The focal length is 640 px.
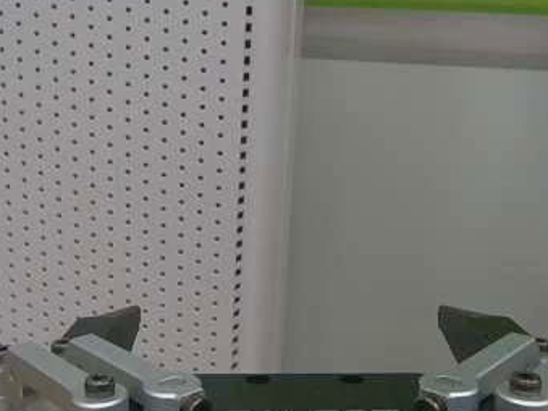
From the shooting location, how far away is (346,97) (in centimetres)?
106.1

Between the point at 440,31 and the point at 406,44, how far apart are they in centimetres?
5.6

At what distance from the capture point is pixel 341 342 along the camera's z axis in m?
1.187

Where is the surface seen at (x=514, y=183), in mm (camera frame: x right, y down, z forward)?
(398, -37, 1065)

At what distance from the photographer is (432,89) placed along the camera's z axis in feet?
3.408

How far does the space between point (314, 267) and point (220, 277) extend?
1.888ft

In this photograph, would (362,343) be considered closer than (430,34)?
No

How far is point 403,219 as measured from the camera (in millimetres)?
1108

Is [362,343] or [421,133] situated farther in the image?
[362,343]

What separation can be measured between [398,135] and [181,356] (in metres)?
0.596

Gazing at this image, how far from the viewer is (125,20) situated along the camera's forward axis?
53.8cm

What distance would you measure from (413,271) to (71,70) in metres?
0.751

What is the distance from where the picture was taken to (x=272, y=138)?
0.577 metres

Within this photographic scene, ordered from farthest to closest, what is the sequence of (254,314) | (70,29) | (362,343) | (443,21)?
(362,343) > (443,21) > (254,314) > (70,29)

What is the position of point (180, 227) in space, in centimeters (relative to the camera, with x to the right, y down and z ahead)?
(-8.7, 2.0, 58.6)

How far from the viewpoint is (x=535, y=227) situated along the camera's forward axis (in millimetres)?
1080

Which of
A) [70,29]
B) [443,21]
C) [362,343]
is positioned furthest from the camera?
[362,343]

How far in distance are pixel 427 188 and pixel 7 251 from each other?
70.5cm

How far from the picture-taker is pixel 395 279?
1140mm

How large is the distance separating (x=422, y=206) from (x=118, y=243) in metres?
0.639

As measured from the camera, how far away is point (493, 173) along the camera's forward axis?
1065mm

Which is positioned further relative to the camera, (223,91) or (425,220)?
(425,220)

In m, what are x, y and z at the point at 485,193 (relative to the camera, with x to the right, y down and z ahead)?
(0.353, -0.021, 1.075)
